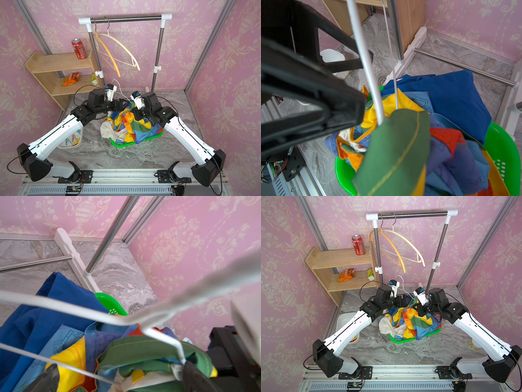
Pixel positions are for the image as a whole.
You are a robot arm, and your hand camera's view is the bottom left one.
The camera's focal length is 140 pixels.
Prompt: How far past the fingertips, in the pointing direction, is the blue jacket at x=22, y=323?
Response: About 10.6 cm along the axis.

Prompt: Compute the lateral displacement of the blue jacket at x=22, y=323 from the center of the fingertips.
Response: Something like 15.3 cm to the left.

